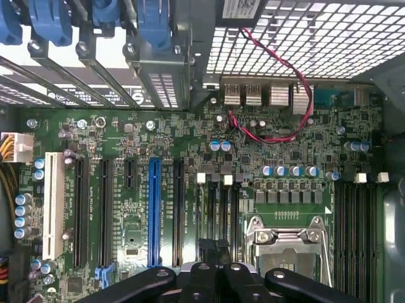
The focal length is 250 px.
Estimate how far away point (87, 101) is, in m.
0.191
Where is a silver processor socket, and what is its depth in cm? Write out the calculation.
Location: (288, 243)
Edges: (245, 252), (328, 250)
Apparent size = √((328 - 245)² + (252 - 250)²) = 83 px
Physical size ≈ 7.3 cm
Distance from the camera = focal length × physical size / apparent size = 250 × 7.3 / 83 = 22.0 cm
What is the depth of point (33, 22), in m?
0.094
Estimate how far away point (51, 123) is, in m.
0.211
